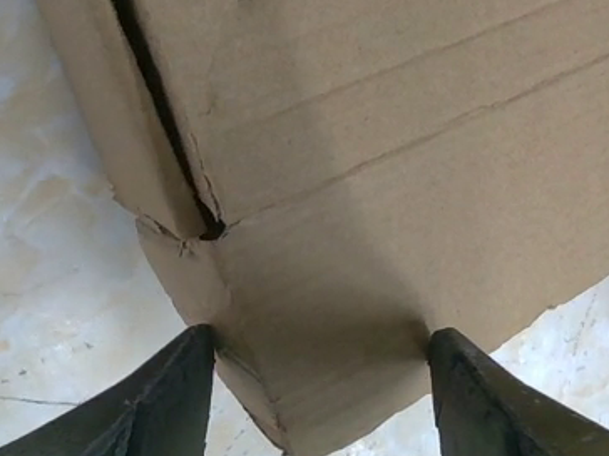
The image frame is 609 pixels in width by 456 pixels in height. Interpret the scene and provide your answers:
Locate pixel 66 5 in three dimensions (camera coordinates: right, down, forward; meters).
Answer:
(-0.048, -0.045, 0.135)

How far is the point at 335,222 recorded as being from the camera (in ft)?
0.449

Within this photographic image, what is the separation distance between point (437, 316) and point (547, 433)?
0.068 m

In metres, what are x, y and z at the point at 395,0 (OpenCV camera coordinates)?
(0.019, -0.046, 0.136)

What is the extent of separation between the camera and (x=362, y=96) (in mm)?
135

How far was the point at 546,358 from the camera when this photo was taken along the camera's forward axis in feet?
0.975

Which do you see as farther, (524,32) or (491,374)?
(524,32)

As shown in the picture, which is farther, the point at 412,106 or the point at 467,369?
the point at 412,106

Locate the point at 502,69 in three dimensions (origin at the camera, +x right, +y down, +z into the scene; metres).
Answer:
(0.046, -0.037, 0.151)

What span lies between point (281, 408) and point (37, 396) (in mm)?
89

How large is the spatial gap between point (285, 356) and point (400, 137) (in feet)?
0.173

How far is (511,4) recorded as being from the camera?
14.9cm

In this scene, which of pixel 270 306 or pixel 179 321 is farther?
pixel 179 321

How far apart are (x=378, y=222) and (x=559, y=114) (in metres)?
0.058

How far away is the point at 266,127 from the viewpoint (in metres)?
0.127

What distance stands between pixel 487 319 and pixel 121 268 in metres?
0.105

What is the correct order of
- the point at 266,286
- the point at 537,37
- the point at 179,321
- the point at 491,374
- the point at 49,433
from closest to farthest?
1. the point at 49,433
2. the point at 491,374
3. the point at 266,286
4. the point at 537,37
5. the point at 179,321

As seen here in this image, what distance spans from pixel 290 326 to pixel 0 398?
0.100 m

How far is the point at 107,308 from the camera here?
0.635 ft

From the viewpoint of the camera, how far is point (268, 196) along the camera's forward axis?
0.129 m

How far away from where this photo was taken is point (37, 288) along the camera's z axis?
183 millimetres

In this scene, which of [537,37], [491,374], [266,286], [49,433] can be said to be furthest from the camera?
[537,37]

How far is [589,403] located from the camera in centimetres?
32.3
